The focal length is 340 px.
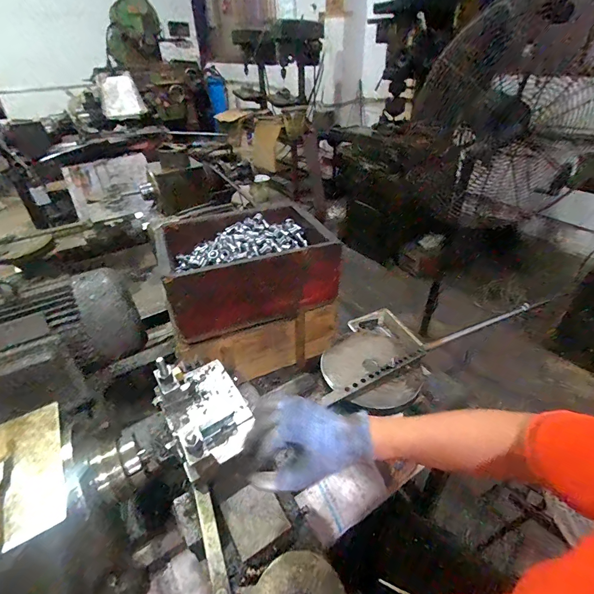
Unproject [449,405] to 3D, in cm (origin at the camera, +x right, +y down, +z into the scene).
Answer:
(32.5, 23.1, 72.5)

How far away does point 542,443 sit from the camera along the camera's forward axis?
358mm

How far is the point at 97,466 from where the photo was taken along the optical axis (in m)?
0.40

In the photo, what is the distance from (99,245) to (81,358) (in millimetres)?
643

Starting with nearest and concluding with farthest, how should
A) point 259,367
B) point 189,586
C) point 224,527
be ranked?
point 224,527 < point 189,586 < point 259,367

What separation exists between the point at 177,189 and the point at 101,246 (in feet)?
1.12

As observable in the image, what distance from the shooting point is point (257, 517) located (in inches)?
17.33

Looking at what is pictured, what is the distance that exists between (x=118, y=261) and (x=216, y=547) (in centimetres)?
104.1

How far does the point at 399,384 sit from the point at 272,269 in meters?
0.32

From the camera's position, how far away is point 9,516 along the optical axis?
32.5cm

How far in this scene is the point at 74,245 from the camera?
114.7 centimetres

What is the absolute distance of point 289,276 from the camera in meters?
0.69

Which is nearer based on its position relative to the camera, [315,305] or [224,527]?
[224,527]

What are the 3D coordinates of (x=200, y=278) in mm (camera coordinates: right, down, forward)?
(-179, -35, 632)

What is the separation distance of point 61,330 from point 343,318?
68.3 centimetres

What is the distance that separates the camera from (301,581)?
378 millimetres

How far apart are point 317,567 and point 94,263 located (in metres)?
1.16

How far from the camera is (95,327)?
2.077 feet

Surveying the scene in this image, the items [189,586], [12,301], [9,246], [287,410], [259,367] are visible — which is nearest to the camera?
[287,410]

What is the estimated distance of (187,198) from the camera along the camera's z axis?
1.29 meters

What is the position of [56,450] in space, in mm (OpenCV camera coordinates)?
(-267, 171, 378)

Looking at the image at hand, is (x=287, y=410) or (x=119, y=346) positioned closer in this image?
(x=287, y=410)

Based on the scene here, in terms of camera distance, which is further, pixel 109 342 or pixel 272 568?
pixel 109 342
